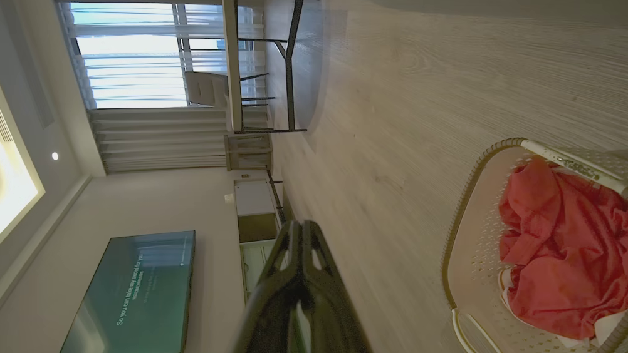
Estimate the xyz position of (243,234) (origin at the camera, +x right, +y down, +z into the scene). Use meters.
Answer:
(-0.595, 0.489, 2.569)

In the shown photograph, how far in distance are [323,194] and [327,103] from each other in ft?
1.672

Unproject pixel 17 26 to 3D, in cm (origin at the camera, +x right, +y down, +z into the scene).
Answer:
(-292.3, -148.4, 280.8)

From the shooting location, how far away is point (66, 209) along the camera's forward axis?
10.683ft

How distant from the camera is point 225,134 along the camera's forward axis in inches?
158.45

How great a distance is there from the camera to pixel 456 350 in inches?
28.87

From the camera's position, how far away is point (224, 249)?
9.653 feet

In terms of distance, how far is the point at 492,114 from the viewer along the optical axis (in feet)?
1.918

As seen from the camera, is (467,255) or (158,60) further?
(158,60)

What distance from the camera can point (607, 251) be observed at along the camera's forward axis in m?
0.366

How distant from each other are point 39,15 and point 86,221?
86.59 inches

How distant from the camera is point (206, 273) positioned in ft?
8.799

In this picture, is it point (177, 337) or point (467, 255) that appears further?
point (177, 337)

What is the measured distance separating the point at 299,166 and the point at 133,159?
9.441 ft

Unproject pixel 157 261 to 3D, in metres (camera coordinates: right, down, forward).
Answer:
(-1.398, 0.763, 2.667)

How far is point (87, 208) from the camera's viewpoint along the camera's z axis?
335.4cm

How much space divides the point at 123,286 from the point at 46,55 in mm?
2707

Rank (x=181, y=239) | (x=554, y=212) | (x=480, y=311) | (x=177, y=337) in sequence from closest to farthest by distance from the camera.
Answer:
(x=554, y=212)
(x=480, y=311)
(x=177, y=337)
(x=181, y=239)

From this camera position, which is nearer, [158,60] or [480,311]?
[480,311]

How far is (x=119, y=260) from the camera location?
263.7 centimetres

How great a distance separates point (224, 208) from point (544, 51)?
335.5cm

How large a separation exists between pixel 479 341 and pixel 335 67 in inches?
47.23

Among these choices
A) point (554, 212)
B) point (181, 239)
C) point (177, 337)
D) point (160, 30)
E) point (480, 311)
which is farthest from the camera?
point (160, 30)
